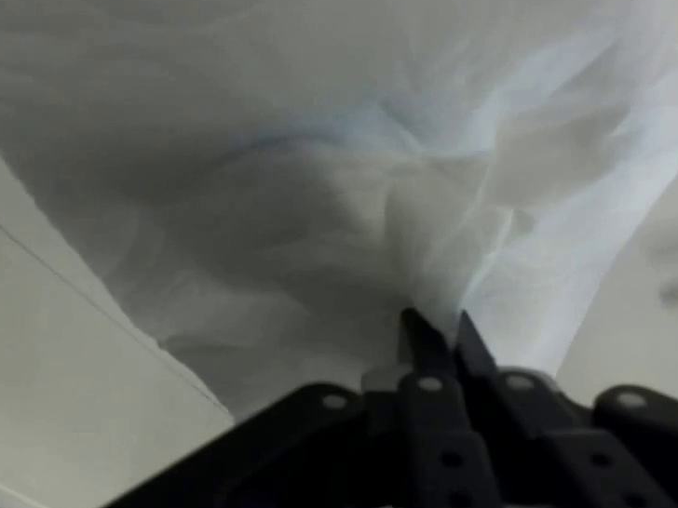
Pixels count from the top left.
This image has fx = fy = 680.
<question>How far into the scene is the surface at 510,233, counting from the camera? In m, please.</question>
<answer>around 0.16 metres</answer>
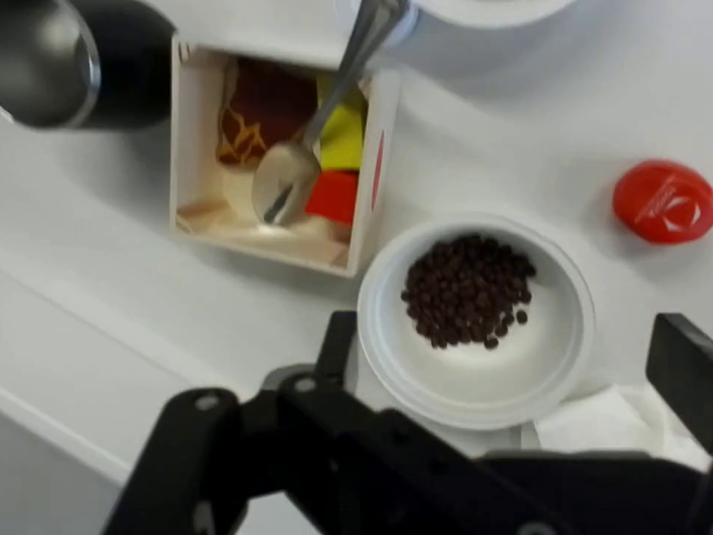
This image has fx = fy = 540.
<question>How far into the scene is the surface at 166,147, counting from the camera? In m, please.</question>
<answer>around 0.44 metres</answer>
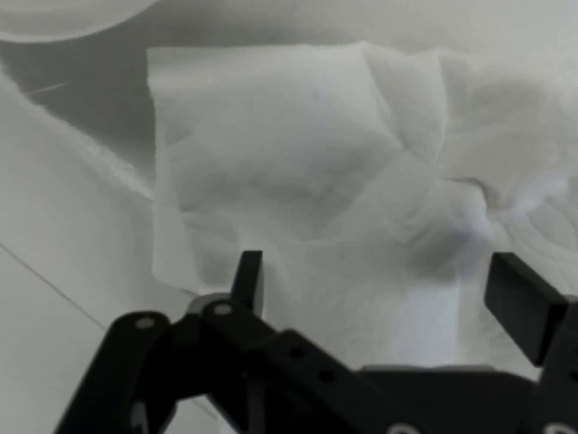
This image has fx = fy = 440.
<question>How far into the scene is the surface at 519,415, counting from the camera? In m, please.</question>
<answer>around 0.08 metres</answer>
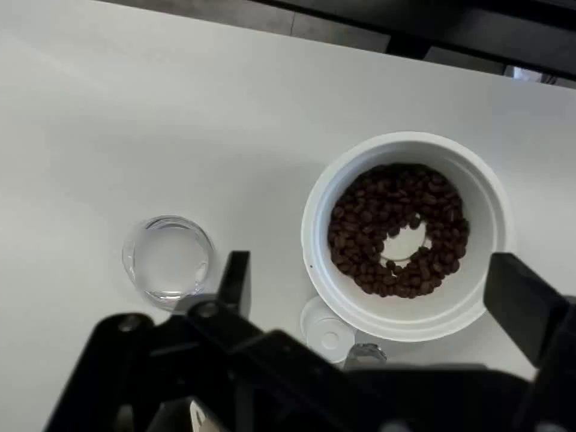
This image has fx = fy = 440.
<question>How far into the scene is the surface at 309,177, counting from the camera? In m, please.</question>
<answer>around 0.39 metres</answer>
